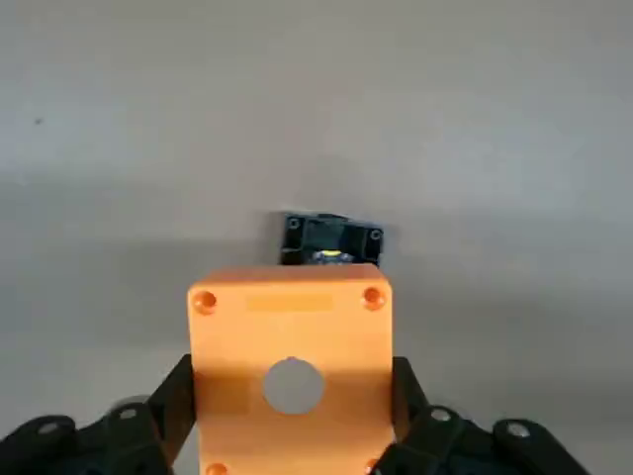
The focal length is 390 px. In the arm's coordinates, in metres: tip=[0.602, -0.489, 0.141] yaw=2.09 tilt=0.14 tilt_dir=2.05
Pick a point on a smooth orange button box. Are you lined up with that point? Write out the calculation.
Smooth orange button box: pixel (298, 328)
Where the gripper would land: (297, 367)
Offset right in the image ~ -0.001 m
Offset up in the image ~ 0.025 m
Image right, in the arm's axes = (cos(yaw), sin(yaw)) = (cos(2.09), sin(2.09)) = (-0.496, 0.868)
Image up, in the arm's axes = (-sin(yaw), cos(yaw)) = (-0.868, -0.496)
Move = offset right * image right + offset up * image up = -0.001 * (-0.496, 0.868) + 0.025 * (-0.868, -0.496) = (-0.021, -0.013) m
Target = tip + move = (0.602, -0.489) + (-0.021, -0.013) = (0.581, -0.502) m
Length of the move = sqrt((-0.021)**2 + (-0.013)**2) = 0.025 m
Lined up (within 0.02 m)? 0.025 >= 0.02, so no
